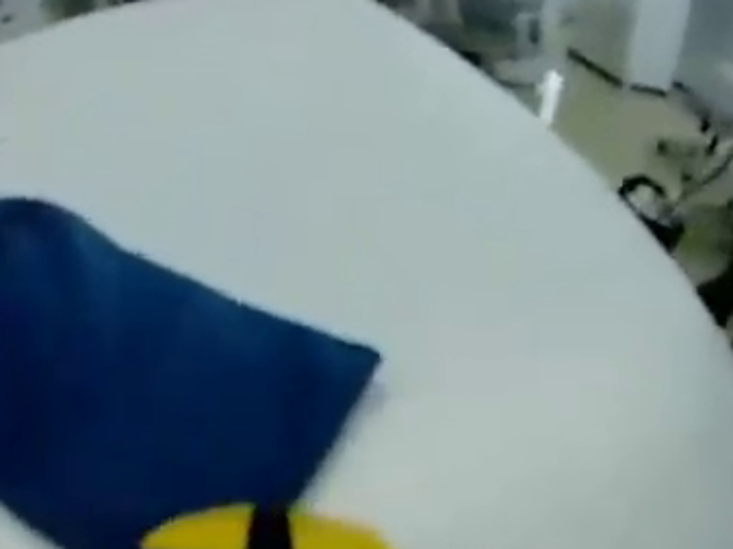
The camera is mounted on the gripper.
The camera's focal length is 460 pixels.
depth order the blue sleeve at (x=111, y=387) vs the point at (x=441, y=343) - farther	The point at (x=441, y=343).
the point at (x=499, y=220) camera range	227 millimetres.
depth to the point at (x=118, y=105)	322 millimetres.
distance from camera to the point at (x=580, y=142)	2170 millimetres.
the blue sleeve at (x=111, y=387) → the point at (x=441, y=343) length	121 millimetres.
